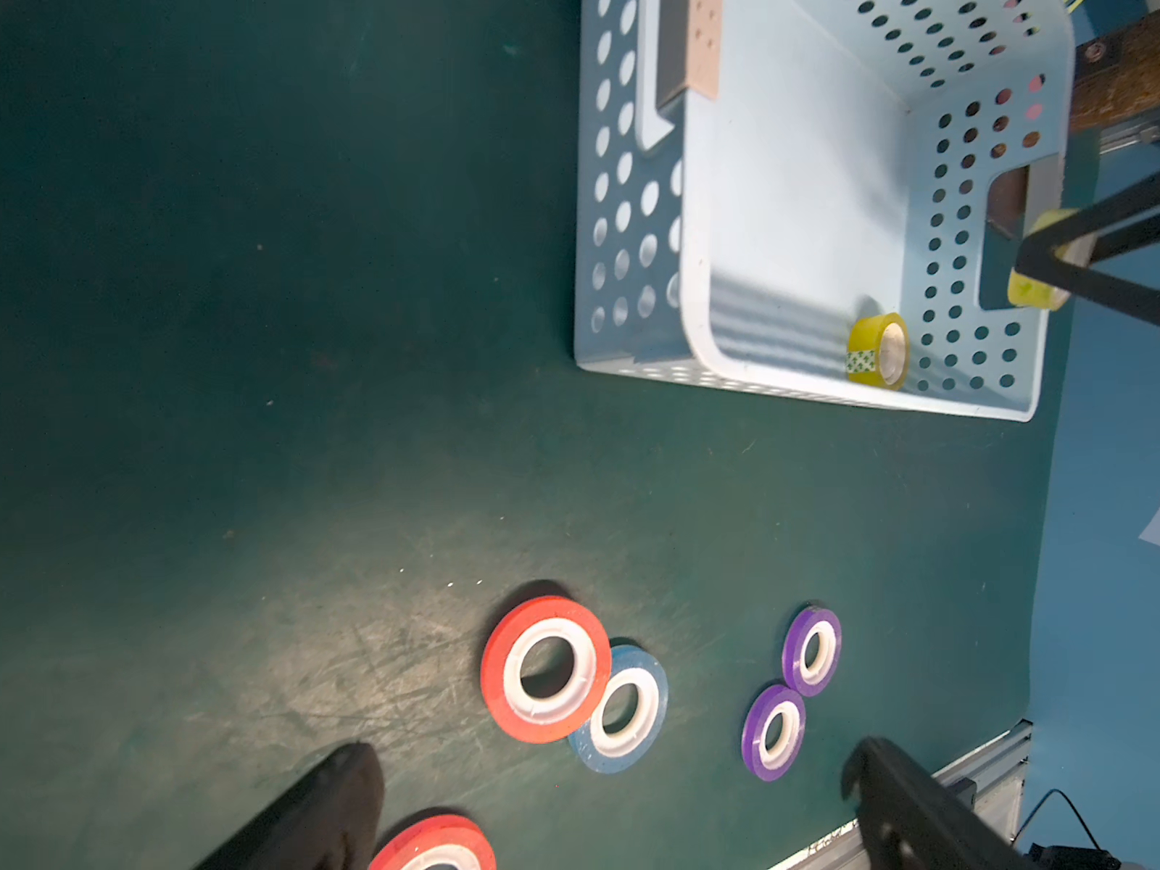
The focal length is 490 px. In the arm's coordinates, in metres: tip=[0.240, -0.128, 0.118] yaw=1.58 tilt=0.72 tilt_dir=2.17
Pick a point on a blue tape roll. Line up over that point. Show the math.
Blue tape roll: pixel (607, 753)
Where the gripper would land: (453, 580)
Gap right in the picture: about 0.066 m
Gap up in the picture: about -0.090 m
Picture right, in the arm's axes = (cos(yaw), sin(yaw)) = (cos(1.58), sin(1.58)) = (-0.009, 1.000)
Picture up, in the arm's axes = (-sin(yaw), cos(yaw)) = (-1.000, -0.009)
Move = gap right * picture right + gap up * picture up = 0.066 * (-0.009, 1.000) + (-0.090) * (-1.000, -0.009) = (0.089, 0.067) m
Goal = tip + move = (0.240, -0.128) + (0.089, 0.067) = (0.329, -0.061) m
Distance to move = sqrt(0.089^2 + 0.067^2) = 0.111 m
Lined up already (within 0.02 m)? 0.111 >= 0.02, so no
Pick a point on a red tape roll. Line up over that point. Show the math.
Red tape roll: pixel (539, 720)
Where the gripper would land: (453, 580)
Gap right in the picture: about 0.029 m
Gap up in the picture: about -0.058 m
Picture right, in the arm's axes = (cos(yaw), sin(yaw)) = (cos(1.58), sin(1.58)) = (-0.009, 1.000)
Picture up, in the arm's axes = (-sin(yaw), cos(yaw)) = (-1.000, -0.009)
Move = gap right * picture right + gap up * picture up = 0.029 * (-0.009, 1.000) + (-0.058) * (-1.000, -0.009) = (0.058, 0.030) m
Goal = tip + move = (0.240, -0.128) + (0.058, 0.030) = (0.298, -0.098) m
Distance to move = sqrt(0.058^2 + 0.030^2) = 0.065 m
Lined up already (within 0.02 m)? 0.065 >= 0.02, so no
